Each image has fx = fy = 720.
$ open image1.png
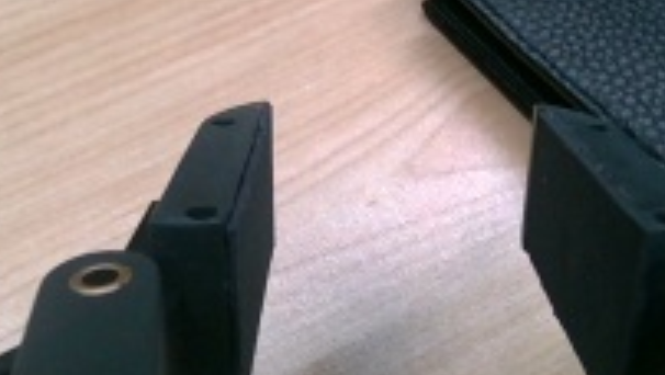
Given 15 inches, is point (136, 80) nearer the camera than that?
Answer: yes
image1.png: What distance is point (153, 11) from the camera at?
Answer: 6.8 inches
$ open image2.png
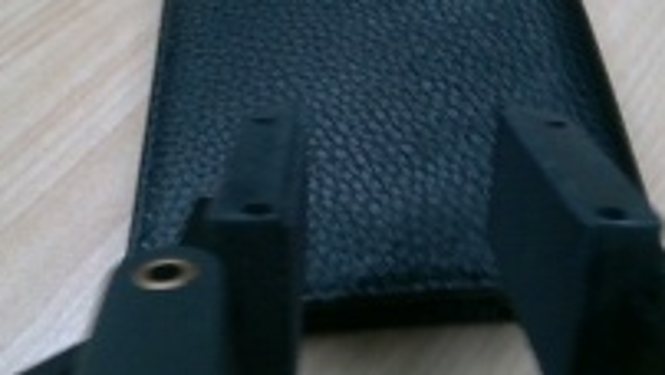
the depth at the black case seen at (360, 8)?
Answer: 6.3 inches
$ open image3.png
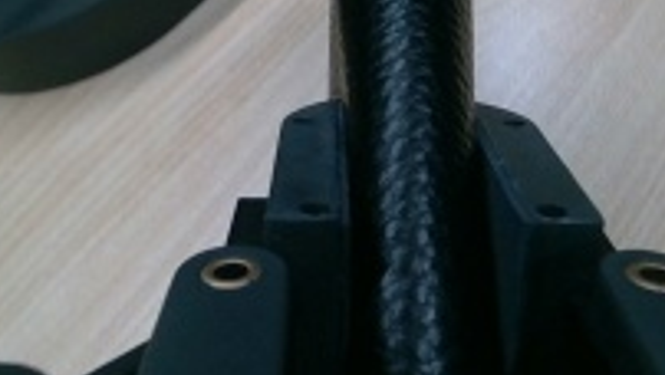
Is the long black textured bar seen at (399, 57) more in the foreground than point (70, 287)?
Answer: yes
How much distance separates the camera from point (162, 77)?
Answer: 10.1 inches
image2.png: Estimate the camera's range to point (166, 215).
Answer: 4.9 inches
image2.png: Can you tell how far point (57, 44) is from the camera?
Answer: 7.1 inches
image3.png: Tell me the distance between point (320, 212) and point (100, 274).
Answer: 6.3 inches
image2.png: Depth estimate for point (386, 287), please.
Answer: 5.1 inches
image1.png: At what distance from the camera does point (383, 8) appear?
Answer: 6.8 inches
